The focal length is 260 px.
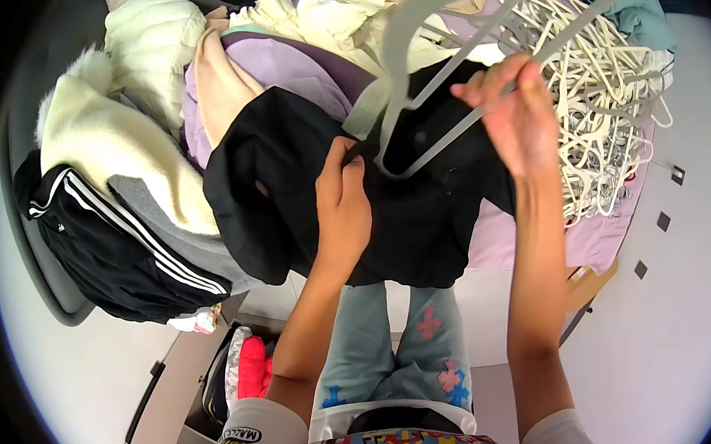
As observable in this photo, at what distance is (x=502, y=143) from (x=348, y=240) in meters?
0.187

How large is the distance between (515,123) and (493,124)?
24 mm

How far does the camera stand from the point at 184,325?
1.009m

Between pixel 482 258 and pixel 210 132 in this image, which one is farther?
pixel 482 258

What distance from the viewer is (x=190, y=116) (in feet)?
1.189

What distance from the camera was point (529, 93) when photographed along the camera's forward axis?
0.159 m

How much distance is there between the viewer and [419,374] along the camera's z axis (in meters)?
0.463

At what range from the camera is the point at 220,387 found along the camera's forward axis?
1273 millimetres

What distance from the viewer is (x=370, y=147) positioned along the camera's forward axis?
256 millimetres

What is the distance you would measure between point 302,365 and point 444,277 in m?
0.396

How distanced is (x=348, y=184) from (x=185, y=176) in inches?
13.20

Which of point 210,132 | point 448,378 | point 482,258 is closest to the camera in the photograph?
point 210,132

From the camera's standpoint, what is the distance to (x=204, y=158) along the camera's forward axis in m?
0.391

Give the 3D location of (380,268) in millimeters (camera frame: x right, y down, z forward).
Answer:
(59, 111, 597)

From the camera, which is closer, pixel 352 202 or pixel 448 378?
pixel 352 202

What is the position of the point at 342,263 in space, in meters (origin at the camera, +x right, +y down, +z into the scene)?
(-0.013, 0.042, 0.257)

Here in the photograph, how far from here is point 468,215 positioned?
57.1 cm

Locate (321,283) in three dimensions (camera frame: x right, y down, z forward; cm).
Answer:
(-3.7, 6.6, 26.8)

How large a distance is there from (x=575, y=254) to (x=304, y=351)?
0.923 metres

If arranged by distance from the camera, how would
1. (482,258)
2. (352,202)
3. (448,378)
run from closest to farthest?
1. (352,202)
2. (448,378)
3. (482,258)

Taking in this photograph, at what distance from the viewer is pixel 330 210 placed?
9.58 inches

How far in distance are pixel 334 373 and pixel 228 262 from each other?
13.75 inches
